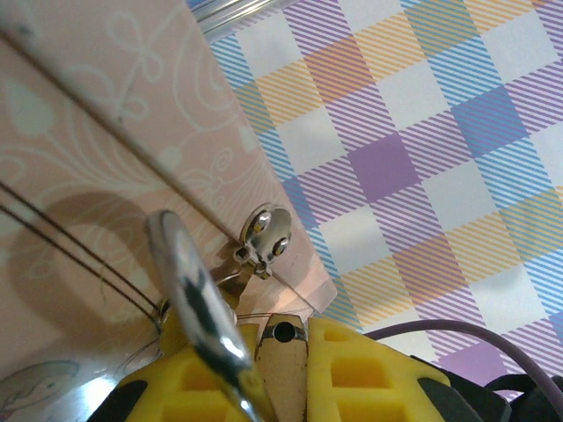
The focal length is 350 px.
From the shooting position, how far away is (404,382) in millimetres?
62

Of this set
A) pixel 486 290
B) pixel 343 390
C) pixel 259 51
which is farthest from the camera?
pixel 259 51

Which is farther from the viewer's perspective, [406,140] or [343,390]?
[406,140]

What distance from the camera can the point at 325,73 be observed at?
1.850 ft

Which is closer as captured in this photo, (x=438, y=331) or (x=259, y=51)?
(x=438, y=331)

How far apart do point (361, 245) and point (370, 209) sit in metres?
0.06

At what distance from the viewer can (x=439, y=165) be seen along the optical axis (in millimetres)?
540

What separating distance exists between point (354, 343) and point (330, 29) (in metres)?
0.59

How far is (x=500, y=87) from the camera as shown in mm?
534

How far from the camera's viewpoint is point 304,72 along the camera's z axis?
56.8cm

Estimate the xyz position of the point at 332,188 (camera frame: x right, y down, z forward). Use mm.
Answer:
(91, -38, 558)

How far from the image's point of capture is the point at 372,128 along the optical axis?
55.3 centimetres

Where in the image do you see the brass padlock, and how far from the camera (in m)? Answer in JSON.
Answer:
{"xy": [282, 374], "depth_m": 0.072}

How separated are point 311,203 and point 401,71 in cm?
25.6

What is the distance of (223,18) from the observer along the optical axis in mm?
564

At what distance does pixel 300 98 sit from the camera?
567mm

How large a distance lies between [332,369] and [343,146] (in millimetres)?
518

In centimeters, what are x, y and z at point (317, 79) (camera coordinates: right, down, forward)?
(6.7, -21.8, 56.5)
